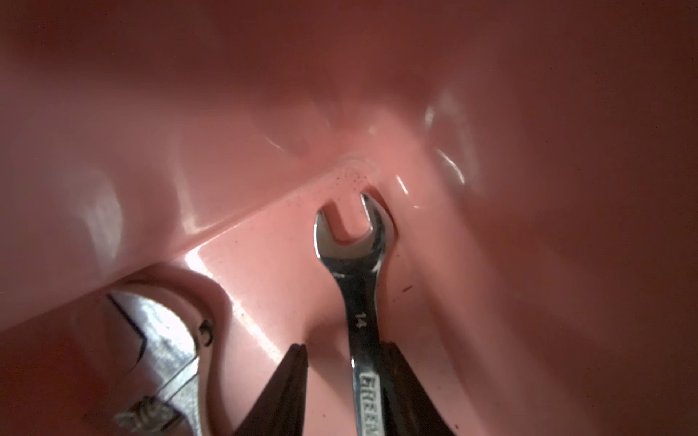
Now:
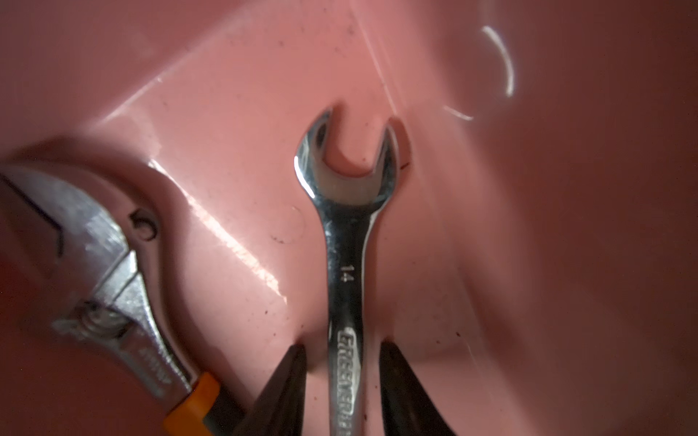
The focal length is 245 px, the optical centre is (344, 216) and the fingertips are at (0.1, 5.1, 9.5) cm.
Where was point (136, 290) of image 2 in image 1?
[191, 387]
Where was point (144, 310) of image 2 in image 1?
[194, 404]
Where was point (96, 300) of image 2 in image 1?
[157, 396]
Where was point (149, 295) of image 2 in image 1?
[199, 391]
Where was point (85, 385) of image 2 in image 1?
out of view
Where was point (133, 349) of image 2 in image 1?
out of view
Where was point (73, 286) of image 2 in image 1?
[142, 385]
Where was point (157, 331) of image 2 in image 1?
[199, 423]
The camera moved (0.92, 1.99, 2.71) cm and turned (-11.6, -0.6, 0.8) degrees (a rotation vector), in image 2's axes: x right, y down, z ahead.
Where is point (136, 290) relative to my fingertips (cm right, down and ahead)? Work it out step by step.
Same point in image 1: (191, 387)
Lens distortion: small
Without the rotation = (191, 387) rotated by (11.6, 0.6, -0.8) degrees = (213, 323)
Disparity in x = 213 - 136 = 77 px
Pixels from centre = 213 - 344 = -131 px
Depth = (focal length * move right - pixels from centre * move ahead) / disparity = (245 * 0.92 - (-131) * 2.71) / 77 = (225.4 - (-355.01)) / 77 = 580.41 / 77 = 7.5 cm
Right of the camera ~ -6.4 cm
Down from the camera ~ 2.1 cm
Offset = (right, down, depth) - fingertips = (-6.4, 2.1, 7.5) - (0.1, 5.1, 9.5) = (-6.5, -3.0, -2.0) cm
Between the fingers? no
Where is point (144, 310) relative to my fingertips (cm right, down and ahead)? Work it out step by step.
Same point in image 1: (194, 404)
Lens distortion: small
Without the rotation = (194, 404) rotated by (11.6, 0.6, -0.8) degrees = (217, 336)
Disparity in x = 217 - 144 = 73 px
Pixels from centre = 217 - 344 = -127 px
Depth = (focal length * move right - pixels from centre * move ahead) / disparity = (245 * 0.92 - (-127) * 2.71) / 73 = (225.4 - (-344.17)) / 73 = 569.57 / 73 = 7.8 cm
Right of the camera ~ -6.4 cm
Down from the camera ~ 2.8 cm
Offset = (right, down, depth) - fingertips = (-6.4, 2.8, 7.8) - (0.1, 5.1, 9.5) = (-6.5, -2.3, -1.7) cm
Between the fingers? no
